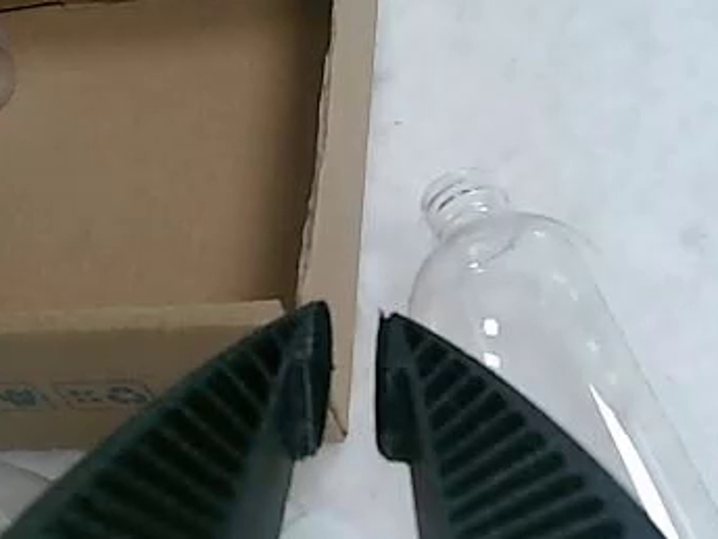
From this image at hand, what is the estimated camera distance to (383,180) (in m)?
0.267

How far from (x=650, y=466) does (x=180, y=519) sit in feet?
0.459

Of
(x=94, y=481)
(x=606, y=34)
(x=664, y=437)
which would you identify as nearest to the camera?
(x=94, y=481)

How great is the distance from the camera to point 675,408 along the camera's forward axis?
218 mm

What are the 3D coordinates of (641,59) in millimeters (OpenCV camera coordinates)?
(88, -65, 287)

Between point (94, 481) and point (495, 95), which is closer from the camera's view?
point (94, 481)

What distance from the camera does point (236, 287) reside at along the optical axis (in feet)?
0.808

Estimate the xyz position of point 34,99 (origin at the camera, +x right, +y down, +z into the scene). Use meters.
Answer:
(-0.103, -0.054, 0.304)

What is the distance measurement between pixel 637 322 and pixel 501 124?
0.256ft

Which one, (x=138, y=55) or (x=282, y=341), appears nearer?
(x=282, y=341)

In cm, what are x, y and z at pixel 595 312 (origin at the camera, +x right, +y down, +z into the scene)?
(6.0, 1.1, 23.5)

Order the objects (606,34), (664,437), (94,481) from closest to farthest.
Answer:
(94,481) < (664,437) < (606,34)

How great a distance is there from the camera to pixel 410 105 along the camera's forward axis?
0.943 ft

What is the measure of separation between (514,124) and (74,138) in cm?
13.4

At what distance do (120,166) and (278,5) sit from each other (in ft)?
0.258

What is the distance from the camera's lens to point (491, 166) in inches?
10.61

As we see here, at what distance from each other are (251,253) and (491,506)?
16.3 centimetres

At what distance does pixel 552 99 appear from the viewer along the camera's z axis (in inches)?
11.12

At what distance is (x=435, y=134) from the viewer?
0.280 meters

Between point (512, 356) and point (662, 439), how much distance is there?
0.129ft

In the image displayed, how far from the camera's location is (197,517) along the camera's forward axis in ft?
0.320

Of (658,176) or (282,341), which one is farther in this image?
(658,176)

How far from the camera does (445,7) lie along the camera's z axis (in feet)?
1.033
